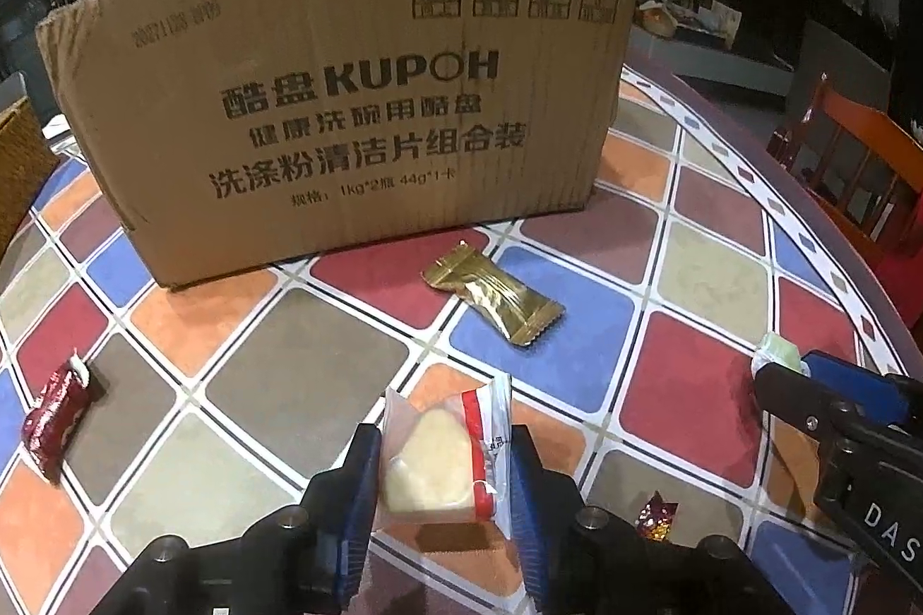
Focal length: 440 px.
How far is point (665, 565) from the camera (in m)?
0.065
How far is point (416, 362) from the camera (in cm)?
17.3
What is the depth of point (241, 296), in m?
0.193
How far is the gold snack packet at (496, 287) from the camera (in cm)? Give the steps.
Actual span ~ 2.2 cm
Opposite edges: (479, 313), (507, 272)
Span in the image = sqrt((507 - 479)**2 + (313 - 272)**2) = 50 px
Distance = focal length * actual span / span in the image = 440 * 2.2 / 50 = 19.4 cm
